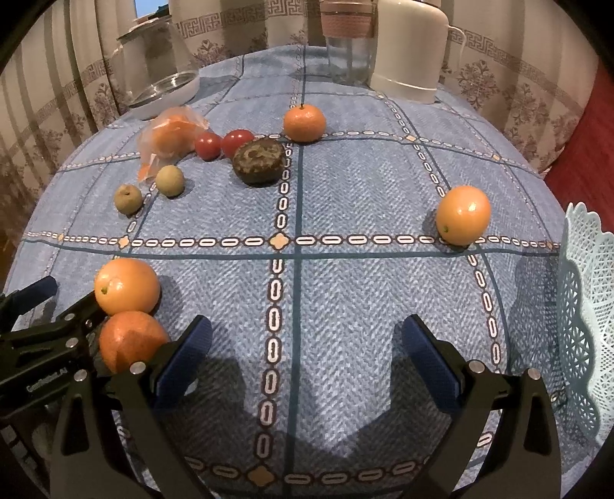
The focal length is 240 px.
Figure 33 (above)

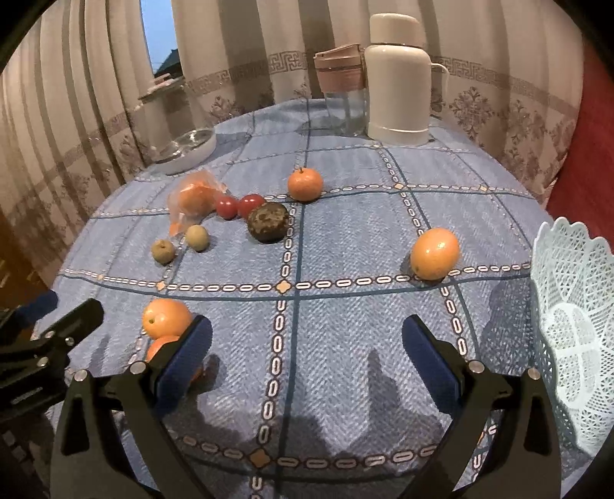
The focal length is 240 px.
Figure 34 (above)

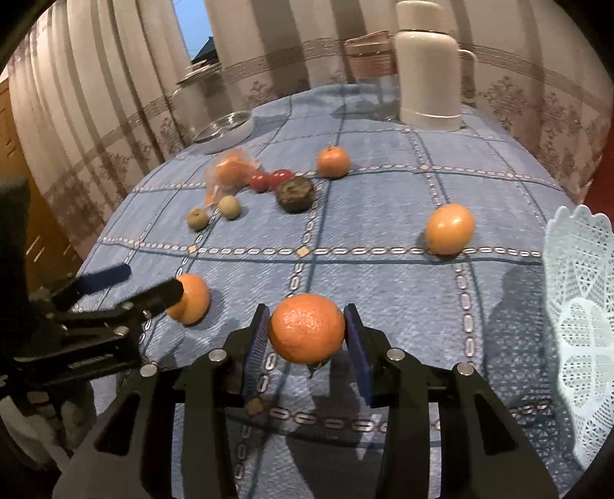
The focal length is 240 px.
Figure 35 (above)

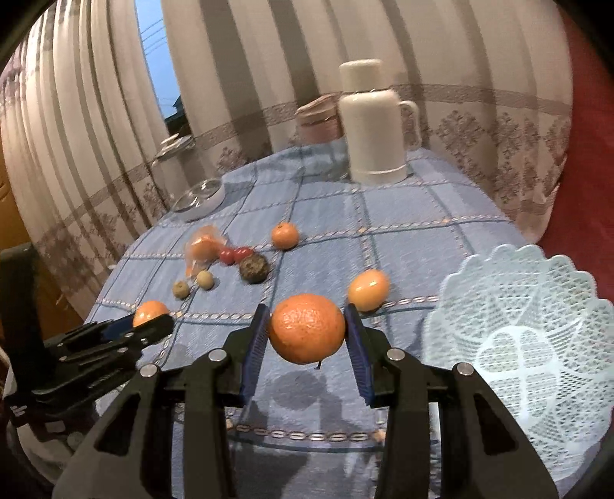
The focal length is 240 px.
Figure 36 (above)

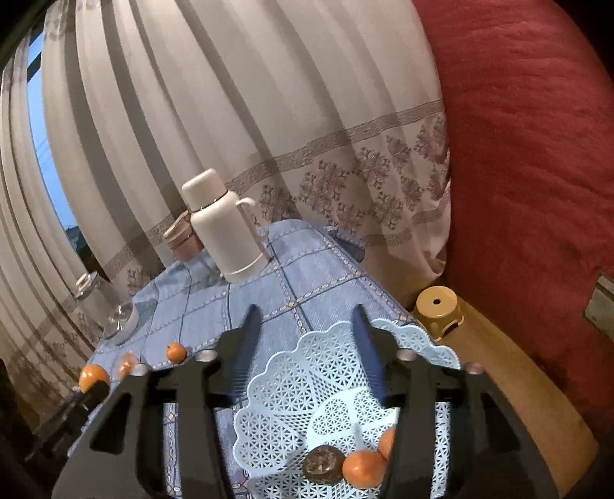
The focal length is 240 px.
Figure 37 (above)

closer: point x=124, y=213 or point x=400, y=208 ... Point x=124, y=213.
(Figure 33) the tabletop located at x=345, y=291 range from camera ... 5 inches.
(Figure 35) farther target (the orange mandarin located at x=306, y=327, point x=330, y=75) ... Point x=330, y=75.
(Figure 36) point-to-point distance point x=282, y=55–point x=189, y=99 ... 11 inches.
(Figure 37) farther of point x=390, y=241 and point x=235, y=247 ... Point x=390, y=241.
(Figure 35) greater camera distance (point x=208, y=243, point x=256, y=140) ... Point x=256, y=140.
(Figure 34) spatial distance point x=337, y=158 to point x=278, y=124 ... 9 inches.
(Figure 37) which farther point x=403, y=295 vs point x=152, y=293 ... Point x=403, y=295.
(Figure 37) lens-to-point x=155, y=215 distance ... 23 inches.
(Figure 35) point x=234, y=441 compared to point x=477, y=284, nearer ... Point x=234, y=441.
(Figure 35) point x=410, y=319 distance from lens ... 6 inches.
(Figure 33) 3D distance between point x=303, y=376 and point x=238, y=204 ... 5 inches.
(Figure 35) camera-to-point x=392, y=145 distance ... 12 inches.
